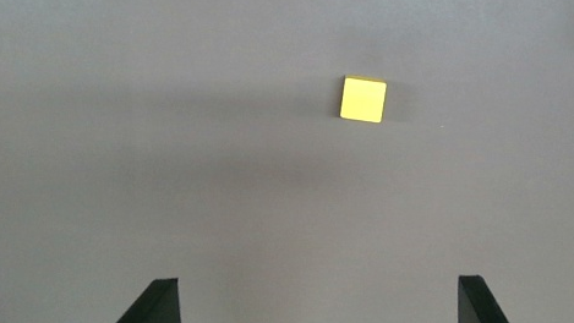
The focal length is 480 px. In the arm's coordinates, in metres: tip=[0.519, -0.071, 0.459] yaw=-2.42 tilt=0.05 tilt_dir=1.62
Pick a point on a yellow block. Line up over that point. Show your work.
Yellow block: at (364, 99)
Spot straight below the gripper: (349, 108)
Error right in the picture ≈ 0.018 m
Error up in the picture ≈ 0.011 m
Picture right, in the arm's axes = (cos(yaw), sin(yaw)) = (cos(-2.42), sin(-2.42)) = (-0.751, -0.661)
Picture up, in the arm's axes = (-sin(yaw), cos(yaw)) = (0.661, -0.751)
Move = error right × picture right + error up × picture up = 0.018 × (-0.751, -0.661) + 0.011 × (0.661, -0.751) = (-0.006, -0.020) m
Target = tip + move = (0.519, -0.071) + (-0.006, -0.020) = (0.513, -0.091) m
Distance to move = √((-0.006)² + (-0.020)²) = 0.021 m
Lined up before the move (within 0.02 m)? 0.021 ≥ 0.02, so no
